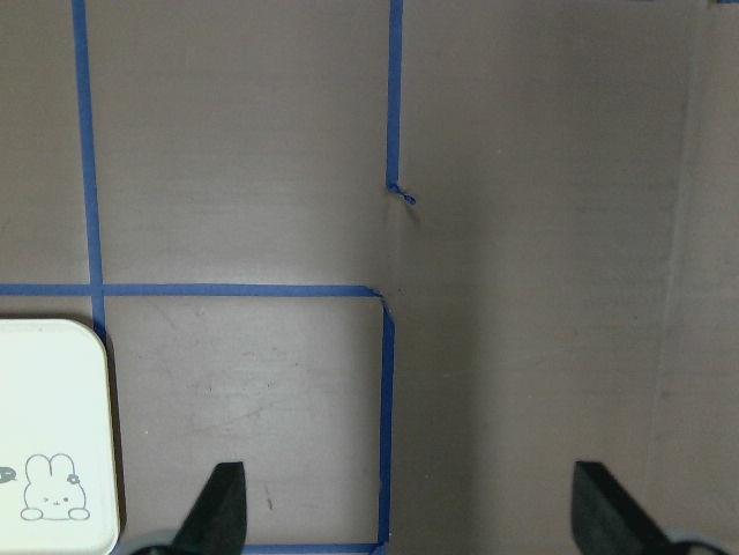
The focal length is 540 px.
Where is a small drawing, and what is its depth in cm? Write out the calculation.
Position in the image: (54, 494)
Edge pixels: (27, 486), (81, 486)
Size in the image = 81 − 27 = 54 px
True size ≈ 4.7 cm
Distance = focal length × true size ÷ size in the image = 540 × 4.7 ÷ 54 = 47.0 cm
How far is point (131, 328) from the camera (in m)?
0.446
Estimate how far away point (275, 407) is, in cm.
46.2
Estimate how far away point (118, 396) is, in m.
0.455
